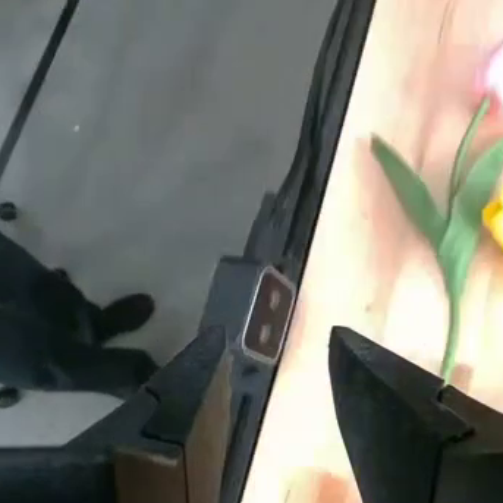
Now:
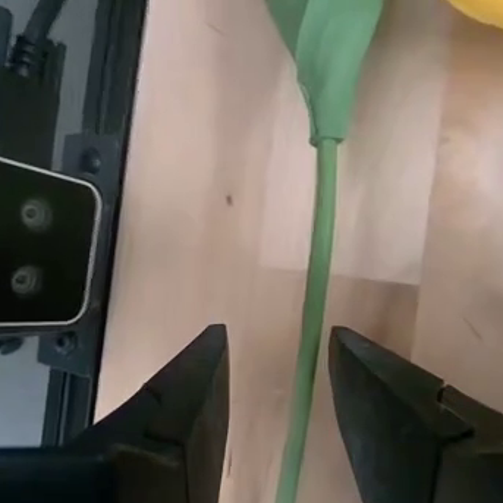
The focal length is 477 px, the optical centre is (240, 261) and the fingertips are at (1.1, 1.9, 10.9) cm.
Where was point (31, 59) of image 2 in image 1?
[274, 219]
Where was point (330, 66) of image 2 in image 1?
[457, 260]
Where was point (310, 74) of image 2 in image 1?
[446, 261]
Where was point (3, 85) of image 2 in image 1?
[265, 231]
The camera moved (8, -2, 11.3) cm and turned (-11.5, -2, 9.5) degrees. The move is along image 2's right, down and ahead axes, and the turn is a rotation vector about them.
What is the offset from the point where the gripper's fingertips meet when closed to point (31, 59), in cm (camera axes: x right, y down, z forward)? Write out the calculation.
Same point in image 1: (274, 219)
Lens distortion: small
Without the rotation = (274, 219) rotated by (11.5, 2, -9.5) degrees = (277, 113)
Shift in x = 277 - 31 = 246 px
Pixels from centre = 277 - 240 = 37 px
Depth = (focal length * move right - pixels from centre * move ahead) / shift = (477 * 8 - 37 * 11.3) / 246 = (3816 - 418.1) / 246 = 3397.9 / 246 = 13.8 cm
Right of the camera = (x - centre x) * depth / focal length = (31 - 240) * 13.8 / 477 = -6.0 cm
Down from the camera = (y - centre y) * depth / focal length = (59 - 261) * 13.8 / 477 = -5.8 cm
Offset = (right, down, depth) - fingertips = (-6.0, -5.8, 13.8) - (1.1, 1.9, 10.9) = (-7.1, -7.7, 2.9) cm
Would the fingertips close on that exact spot? no
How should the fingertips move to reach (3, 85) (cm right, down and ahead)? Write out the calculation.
Same point in image 1: (265, 231)
Lens distortion: small
Without the rotation = (265, 231) rotated by (11.5, 2, -9.5) degrees = (269, 127)
Shift in x = 269 - 3 = 266 px
Pixels from centre = 269 - 240 = 29 px
Depth = (focal length * move right - pixels from centre * move ahead) / shift = (477 * 8 - 29 * 11.3) / 266 = (3816 - 327.7) / 266 = 3488.3 / 266 = 13.1 cm
Right of the camera = (x - centre x) * depth / focal length = (3 - 240) * 13.1 / 477 = -6.5 cm
Down from the camera = (y - centre y) * depth / focal length = (85 - 261) * 13.1 / 477 = -4.8 cm
Offset = (right, down, depth) - fingertips = (-6.5, -4.8, 13.1) - (1.1, 1.9, 10.9) = (-7.6, -6.7, 2.2) cm
Would the fingertips close on that exact spot? no
